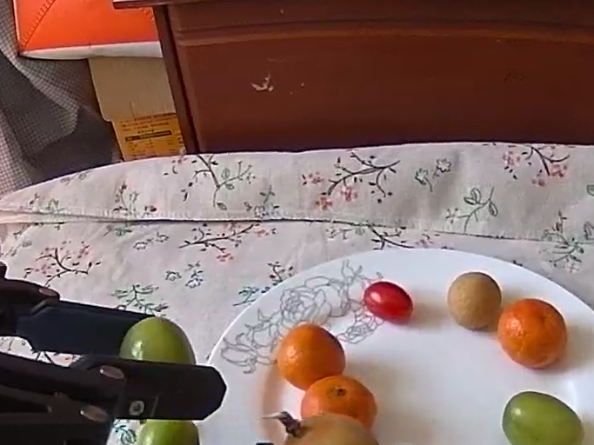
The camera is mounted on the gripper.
To pick up the brown fruit @ (476, 298), how wide is it across?
a: 1.6 cm
b: 2.7 cm
c: 4.8 cm
Answer:
b
Identify the one closer to the camera: the green fruit @ (543, 428) or the white plate @ (442, 384).
a: the green fruit
b: the white plate
Answer:
a
